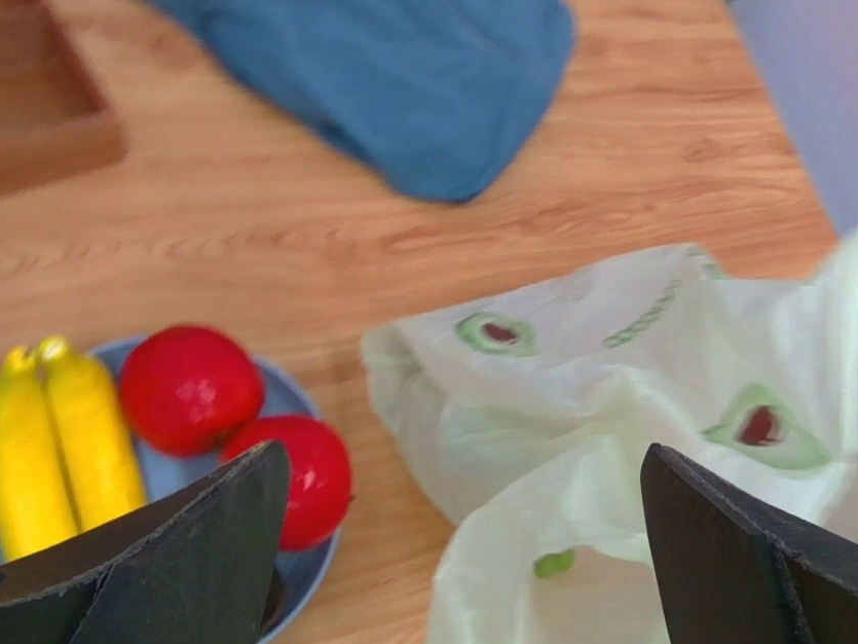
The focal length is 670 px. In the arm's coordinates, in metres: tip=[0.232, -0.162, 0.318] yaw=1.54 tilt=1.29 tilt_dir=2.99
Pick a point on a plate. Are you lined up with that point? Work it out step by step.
Plate: pixel (165, 473)
Spot straight below the gripper: (280, 579)
Error right in the image ≈ -0.077 m
Error up in the image ≈ 0.059 m
Image right, in the arm's axes = (cos(yaw), sin(yaw)) = (cos(1.54), sin(1.54)) = (0.031, 1.000)
Image up, in the arm's axes = (-sin(yaw), cos(yaw)) = (-1.000, 0.031)
Move = error right × image right + error up × image up = -0.077 × (0.031, 1.000) + 0.059 × (-1.000, 0.031) = (-0.061, -0.075) m
Goal = tip + move = (0.232, -0.162) + (-0.061, -0.075) = (0.171, -0.237) m
Distance to move = √((-0.061)² + (-0.075)²) = 0.097 m
Lined up (within 0.02 m)? 0.097 ≥ 0.02, so no
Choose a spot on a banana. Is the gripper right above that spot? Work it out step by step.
Banana: pixel (47, 451)
Spot straight below the gripper: (280, 579)
Error right in the image ≈ -0.133 m
Error up in the image ≈ 0.054 m
Image right, in the arm's axes = (cos(yaw), sin(yaw)) = (cos(1.54), sin(1.54)) = (0.031, 1.000)
Image up, in the arm's axes = (-sin(yaw), cos(yaw)) = (-1.000, 0.031)
Move = error right × image right + error up × image up = -0.133 × (0.031, 1.000) + 0.054 × (-1.000, 0.031) = (-0.058, -0.131) m
Goal = tip + move = (0.232, -0.162) + (-0.058, -0.131) = (0.174, -0.293) m
Distance to move = √((-0.058)² + (-0.131)²) = 0.143 m
Lined up (within 0.02 m)? 0.143 ≥ 0.02, so no
